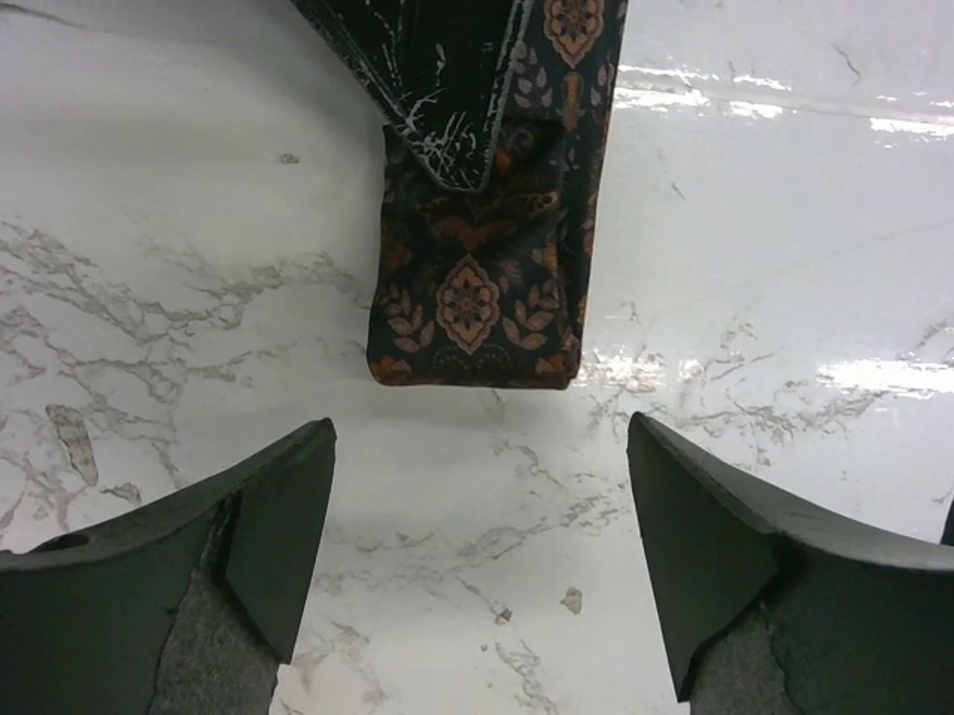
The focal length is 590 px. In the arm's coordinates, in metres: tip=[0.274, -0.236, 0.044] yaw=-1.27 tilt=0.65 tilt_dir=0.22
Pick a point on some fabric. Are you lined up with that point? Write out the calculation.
Fabric: pixel (482, 271)
Spot straight below the gripper: (473, 394)
Gap right in the image ≈ 0.000 m
Gap up in the image ≈ 0.041 m
Image right, in the arm's axes = (cos(yaw), sin(yaw)) = (cos(-1.27), sin(-1.27)) = (0.296, -0.955)
Image up, in the arm's axes = (-sin(yaw), cos(yaw)) = (0.955, 0.296)
Move = gap right · image right + gap up · image up = 0.000 · (0.296, -0.955) + 0.041 · (0.955, 0.296) = (0.039, 0.012) m
New position = tip + move = (0.274, -0.236) + (0.039, 0.012) = (0.313, -0.224) m
Length of the move = √(0.039² + 0.012²) = 0.041 m
Lined up (within 0.02 m)? 0.041 ≥ 0.02, so no
